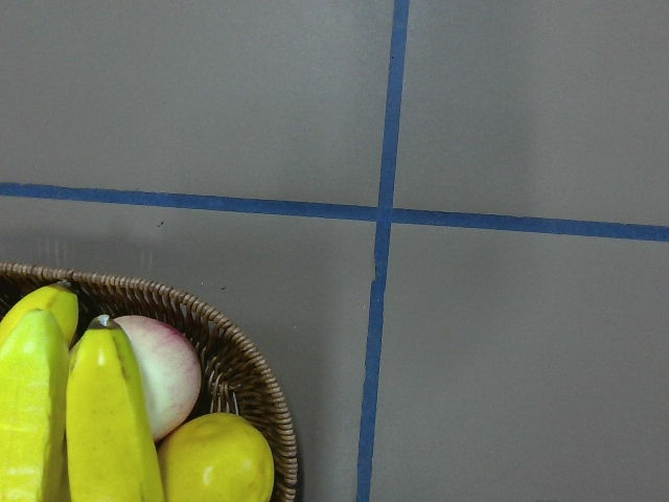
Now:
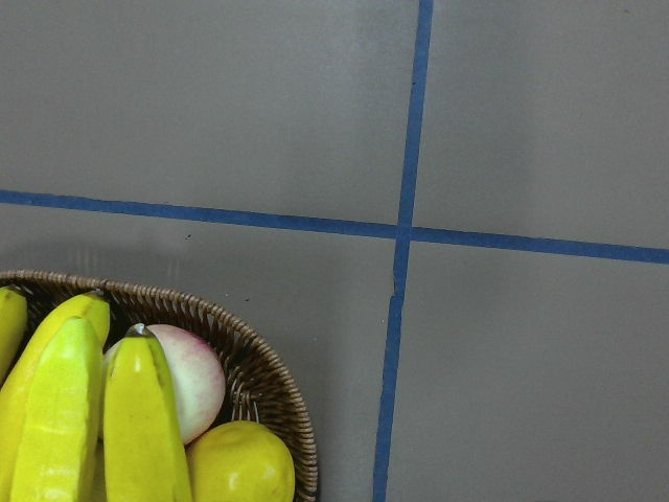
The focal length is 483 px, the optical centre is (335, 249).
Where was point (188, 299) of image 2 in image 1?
[159, 289]
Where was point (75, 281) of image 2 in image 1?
[41, 273]
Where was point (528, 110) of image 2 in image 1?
[512, 83]
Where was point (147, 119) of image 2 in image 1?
[115, 102]
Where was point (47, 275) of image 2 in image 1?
[11, 267]
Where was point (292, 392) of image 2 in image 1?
[269, 382]
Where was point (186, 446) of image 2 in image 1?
[158, 440]
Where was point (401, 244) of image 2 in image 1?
[382, 226]
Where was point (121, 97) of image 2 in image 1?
[87, 79]
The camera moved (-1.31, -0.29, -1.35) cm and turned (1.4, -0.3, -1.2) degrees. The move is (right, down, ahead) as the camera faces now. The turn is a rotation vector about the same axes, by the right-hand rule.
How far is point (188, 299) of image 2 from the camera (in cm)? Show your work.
In image 1: (159, 289)
Lens distortion: small
With the camera's turn undone = (159, 289) rotated by (-1.4, 0.3, 1.2) degrees = (161, 297)
Parallax in x = 161 - 188 = -27 px
Pixels from centre = 161 - 335 = -174 px
Depth = (focal length * move right - pixels from centre * move ahead) / parallax = (483 * (-1.31) - (-174) * (-1.35)) / (-27) = (-632.73 - 234.9) / (-27) = -867.63 / (-27) = 32.1 cm
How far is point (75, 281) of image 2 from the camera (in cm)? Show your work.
In image 1: (41, 273)
Lens distortion: small
With the camera's turn undone = (41, 273) rotated by (-1.4, 0.3, 1.2) degrees = (43, 279)
Parallax in x = 43 - 75 = -32 px
Pixels from centre = 43 - 335 = -292 px
Depth = (focal length * move right - pixels from centre * move ahead) / parallax = (483 * (-1.31) - (-292) * (-1.35)) / (-32) = (-632.73 - 394.2) / (-32) = -1026.93 / (-32) = 32.1 cm
